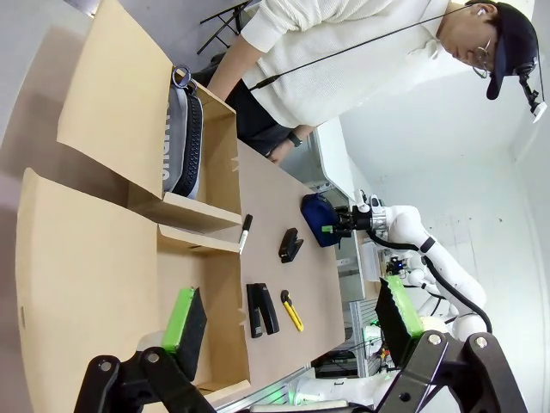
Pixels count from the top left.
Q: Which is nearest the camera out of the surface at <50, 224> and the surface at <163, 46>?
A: the surface at <50, 224>
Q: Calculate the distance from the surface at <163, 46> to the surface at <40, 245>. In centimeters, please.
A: 184.3 centimeters
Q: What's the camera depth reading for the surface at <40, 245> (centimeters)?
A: 20.0 centimeters
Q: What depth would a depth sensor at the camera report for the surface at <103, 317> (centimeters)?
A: 25.2 centimeters
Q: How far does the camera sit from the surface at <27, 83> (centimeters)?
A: 30.0 centimeters
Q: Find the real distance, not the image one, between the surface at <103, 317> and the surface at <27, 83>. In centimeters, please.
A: 32.8 centimeters
